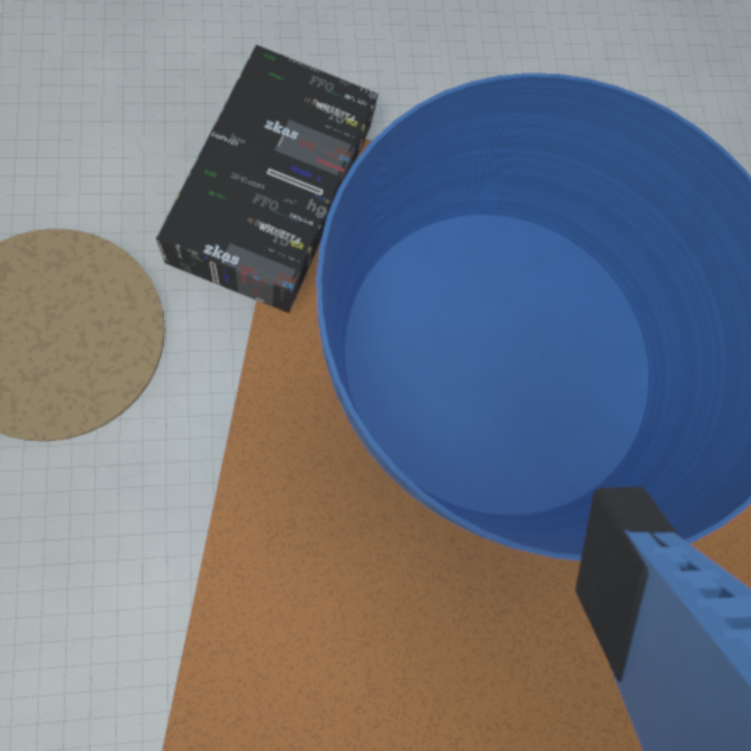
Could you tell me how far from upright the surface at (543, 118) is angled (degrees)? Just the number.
9
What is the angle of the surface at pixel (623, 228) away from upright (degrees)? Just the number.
15
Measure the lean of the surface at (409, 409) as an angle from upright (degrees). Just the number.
90
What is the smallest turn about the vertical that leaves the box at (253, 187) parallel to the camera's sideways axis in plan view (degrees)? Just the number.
70
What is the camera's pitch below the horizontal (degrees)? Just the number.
73
